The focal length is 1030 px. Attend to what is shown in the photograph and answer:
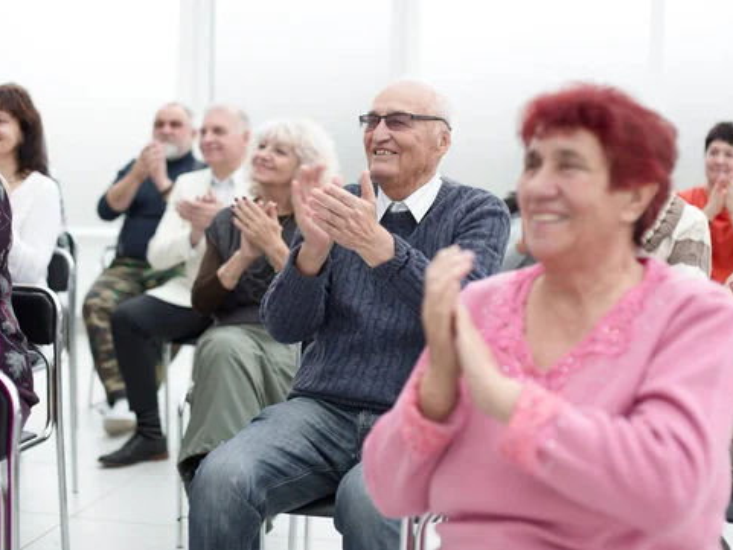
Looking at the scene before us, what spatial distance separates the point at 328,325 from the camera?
2.04 m

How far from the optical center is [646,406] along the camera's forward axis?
1.10 metres

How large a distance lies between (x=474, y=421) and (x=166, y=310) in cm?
242

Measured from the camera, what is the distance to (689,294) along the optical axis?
1154 mm

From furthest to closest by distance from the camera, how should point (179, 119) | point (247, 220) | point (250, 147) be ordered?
point (179, 119), point (250, 147), point (247, 220)

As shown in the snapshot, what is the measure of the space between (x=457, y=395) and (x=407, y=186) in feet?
3.16

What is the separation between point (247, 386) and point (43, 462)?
1.23 metres

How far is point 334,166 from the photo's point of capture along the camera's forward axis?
308 centimetres

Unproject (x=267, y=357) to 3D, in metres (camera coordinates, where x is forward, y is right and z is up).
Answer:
(2.71, -0.26, -0.22)

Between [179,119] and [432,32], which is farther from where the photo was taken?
[432,32]

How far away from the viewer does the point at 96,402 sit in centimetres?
434

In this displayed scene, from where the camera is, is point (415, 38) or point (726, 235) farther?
point (415, 38)

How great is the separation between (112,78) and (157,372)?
3182 mm

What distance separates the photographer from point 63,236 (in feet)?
12.1

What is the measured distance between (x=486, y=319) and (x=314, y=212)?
0.66m

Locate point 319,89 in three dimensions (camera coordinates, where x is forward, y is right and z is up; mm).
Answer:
(5997, -275, 1085)

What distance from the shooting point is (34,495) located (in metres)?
3.14

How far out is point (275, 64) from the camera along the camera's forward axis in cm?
606

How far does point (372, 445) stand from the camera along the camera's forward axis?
1.29m

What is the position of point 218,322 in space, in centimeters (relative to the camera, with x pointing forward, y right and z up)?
(296, -42, -14)

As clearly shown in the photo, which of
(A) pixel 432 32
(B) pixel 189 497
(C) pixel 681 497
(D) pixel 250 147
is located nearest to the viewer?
(C) pixel 681 497

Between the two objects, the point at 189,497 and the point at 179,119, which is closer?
the point at 189,497

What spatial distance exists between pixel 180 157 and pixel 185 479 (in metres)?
2.75
